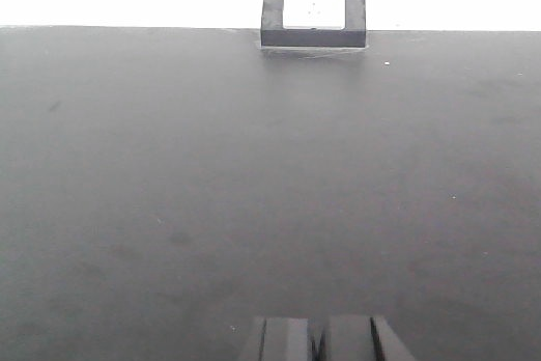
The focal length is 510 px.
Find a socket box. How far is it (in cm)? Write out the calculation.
Location: (313, 15)
Opposite edges: (262, 17), (365, 17)
Size in the image = 365 - 262 = 103 px
Real size ≈ 14.4 cm
Depth = focal length * real size / size in the image = 510 * 14.4 / 103 = 71.3 cm
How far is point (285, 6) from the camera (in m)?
0.723
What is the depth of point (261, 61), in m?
0.674
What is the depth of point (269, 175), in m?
0.439
